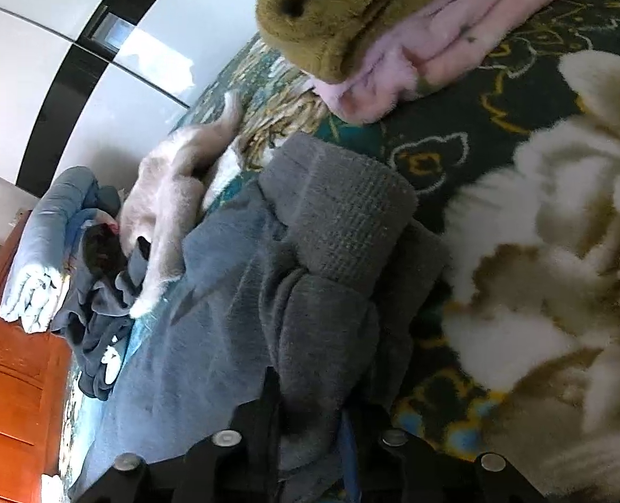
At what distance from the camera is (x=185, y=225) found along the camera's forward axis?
0.38 meters

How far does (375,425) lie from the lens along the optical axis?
0.08 m

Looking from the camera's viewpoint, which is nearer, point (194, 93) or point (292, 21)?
point (292, 21)

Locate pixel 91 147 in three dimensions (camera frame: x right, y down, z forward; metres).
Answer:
(-1.331, -0.693, 1.608)

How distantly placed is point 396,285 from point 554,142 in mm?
98

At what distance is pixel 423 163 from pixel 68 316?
0.66 meters

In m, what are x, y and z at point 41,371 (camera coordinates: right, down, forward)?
(-1.171, 0.472, 0.977)

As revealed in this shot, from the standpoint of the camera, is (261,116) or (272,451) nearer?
(272,451)

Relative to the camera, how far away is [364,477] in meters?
0.06

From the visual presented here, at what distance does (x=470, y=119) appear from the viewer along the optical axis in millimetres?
150

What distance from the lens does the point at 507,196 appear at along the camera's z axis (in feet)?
0.39

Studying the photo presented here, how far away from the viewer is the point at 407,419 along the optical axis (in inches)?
4.33

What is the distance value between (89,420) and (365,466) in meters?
0.81

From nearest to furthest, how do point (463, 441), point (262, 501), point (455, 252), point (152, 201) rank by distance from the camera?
point (262, 501)
point (463, 441)
point (455, 252)
point (152, 201)

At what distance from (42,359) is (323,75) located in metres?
1.56

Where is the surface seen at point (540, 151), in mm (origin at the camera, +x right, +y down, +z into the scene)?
(100, -48, 112)

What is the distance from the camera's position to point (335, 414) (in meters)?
0.10

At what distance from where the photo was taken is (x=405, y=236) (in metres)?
0.12

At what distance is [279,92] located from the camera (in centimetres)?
42.8

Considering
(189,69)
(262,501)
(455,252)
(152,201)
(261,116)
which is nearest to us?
(262,501)

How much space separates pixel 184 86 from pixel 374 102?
5.882 feet

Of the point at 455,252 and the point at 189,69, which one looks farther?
the point at 189,69

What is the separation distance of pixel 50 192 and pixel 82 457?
3.885 ft
